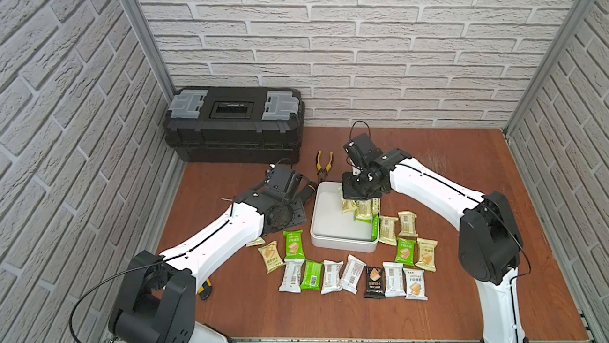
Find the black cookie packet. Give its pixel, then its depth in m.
(375, 277), 0.874 m
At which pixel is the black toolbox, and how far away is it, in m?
(249, 125), 1.007 m
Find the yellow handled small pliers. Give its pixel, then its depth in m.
(322, 175), 1.092 m
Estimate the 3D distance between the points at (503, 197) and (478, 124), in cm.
77.2
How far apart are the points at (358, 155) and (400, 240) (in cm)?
31.9
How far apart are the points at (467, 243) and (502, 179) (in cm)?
65.6
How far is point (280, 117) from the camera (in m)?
1.017
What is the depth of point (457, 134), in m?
1.231
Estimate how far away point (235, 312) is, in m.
0.836
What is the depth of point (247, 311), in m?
0.836
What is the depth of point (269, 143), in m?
1.031
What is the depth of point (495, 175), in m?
1.111
